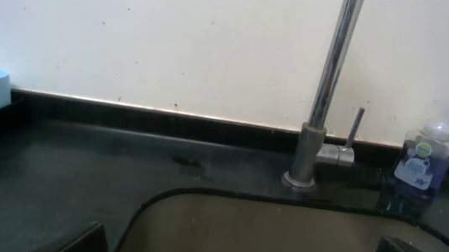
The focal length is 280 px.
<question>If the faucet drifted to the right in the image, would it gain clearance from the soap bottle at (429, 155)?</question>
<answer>No.</answer>
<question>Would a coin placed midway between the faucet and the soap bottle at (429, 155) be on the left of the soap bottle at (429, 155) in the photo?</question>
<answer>Yes.</answer>
